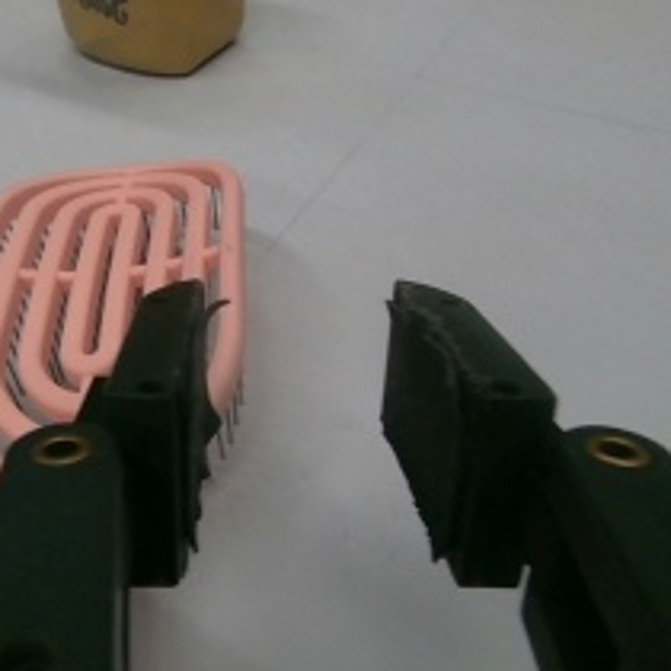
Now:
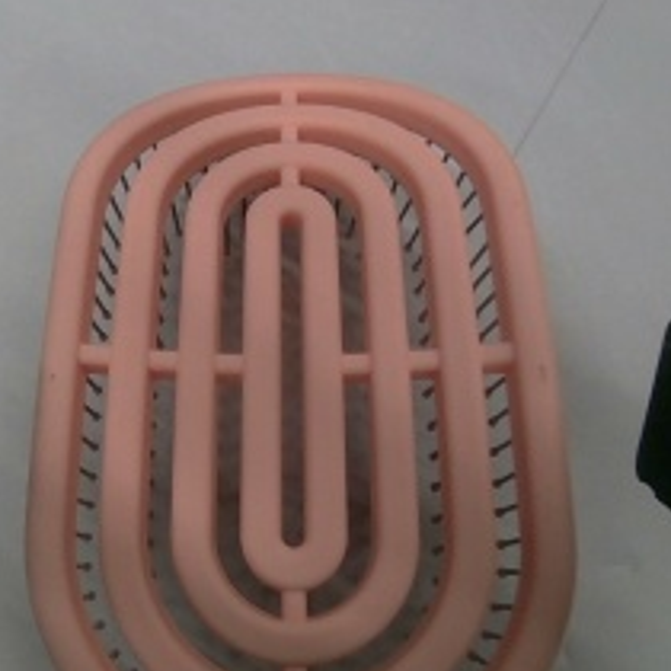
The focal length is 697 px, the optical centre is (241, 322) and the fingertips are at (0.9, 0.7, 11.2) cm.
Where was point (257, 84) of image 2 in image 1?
[112, 169]
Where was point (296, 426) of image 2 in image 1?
[104, 310]
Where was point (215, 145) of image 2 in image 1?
[80, 191]
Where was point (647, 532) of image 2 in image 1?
[360, 405]
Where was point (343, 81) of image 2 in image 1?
[165, 165]
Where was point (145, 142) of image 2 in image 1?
[36, 190]
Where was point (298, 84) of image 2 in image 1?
[138, 168]
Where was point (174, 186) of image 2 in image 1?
[52, 207]
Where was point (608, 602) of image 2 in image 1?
[334, 442]
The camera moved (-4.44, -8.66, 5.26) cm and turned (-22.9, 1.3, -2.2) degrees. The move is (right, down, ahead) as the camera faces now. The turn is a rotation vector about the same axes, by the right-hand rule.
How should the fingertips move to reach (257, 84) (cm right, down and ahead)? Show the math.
Same point in image 1: (112, 169)
Lens distortion: small
With the camera's turn undone = (112, 169) rotated by (22.9, -1.3, 2.2) degrees = (81, -180)
Parallax in y = -180 − 84 = -264 px
Pixels from centre = -180 − 322 = -502 px
Depth = (focal length × move down − pixels from centre × move ahead) ÷ parallax = (697 × (-8.66) − (-502) × 5.26) ÷ (-264) = (-6036.02 − (-2640.52)) ÷ (-264) = -3395.5 ÷ (-264) = 12.9 cm
Right of the camera = (x − centre x) × depth ÷ focal length = (257 − 241) × 12.9 ÷ 697 = 0.3 cm
Down from the camera = (y − centre y) × depth ÷ focal length = (84 − 322) × 12.9 ÷ 697 = -4.4 cm
From the fingertips = (right, down, depth) − fingertips = (0.3, -4.4, 12.9) − (0.9, 0.7, 11.2) = (-0.6, -5.1, 1.7) cm
Is that point where the fingertips would close? no
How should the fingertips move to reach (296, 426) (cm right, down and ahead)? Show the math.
Same point in image 1: (104, 310)
Lens distortion: small
With the camera's turn undone = (104, 310) rotated by (22.9, -1.3, 2.2) degrees = (80, 6)
Parallax in y = 6 − 426 = -420 px
Pixels from centre = 6 − 322 = -316 px
Depth = (focal length × move down − pixels from centre × move ahead) ÷ parallax = (697 × (-8.66) − (-316) × 5.26) ÷ (-420) = (-6036.02 − (-1662.16)) ÷ (-420) = -4373.86 ÷ (-420) = 10.4 cm
Right of the camera = (x − centre x) × depth ÷ focal length = (296 − 241) × 10.4 ÷ 697 = 0.8 cm
Down from the camera = (y − centre y) × depth ÷ focal length = (426 − 322) × 10.4 ÷ 697 = 1.6 cm
From the fingertips = (right, down, depth) − fingertips = (0.8, 1.6, 10.4) − (0.9, 0.7, 11.2) = (-0.1, 0.9, -0.8) cm
Is that point where the fingertips would close? yes
